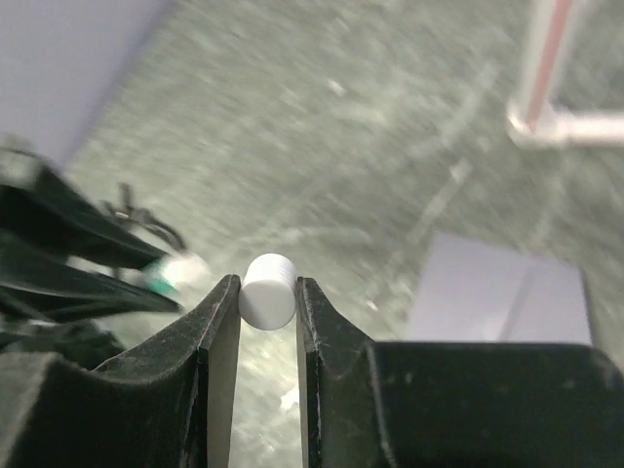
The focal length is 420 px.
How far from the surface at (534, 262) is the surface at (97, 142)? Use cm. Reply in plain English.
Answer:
Best guess: 61.6 cm.
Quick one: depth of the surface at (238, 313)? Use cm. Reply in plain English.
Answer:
I'd estimate 13.4 cm.
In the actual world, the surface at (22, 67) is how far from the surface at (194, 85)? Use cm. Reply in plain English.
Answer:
About 23.2 cm apart.
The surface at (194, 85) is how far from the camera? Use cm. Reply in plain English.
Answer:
About 59.0 cm from the camera.
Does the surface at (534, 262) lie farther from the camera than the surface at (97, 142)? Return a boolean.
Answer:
false
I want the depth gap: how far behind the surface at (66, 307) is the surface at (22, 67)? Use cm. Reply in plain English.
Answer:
Estimated 31.1 cm.
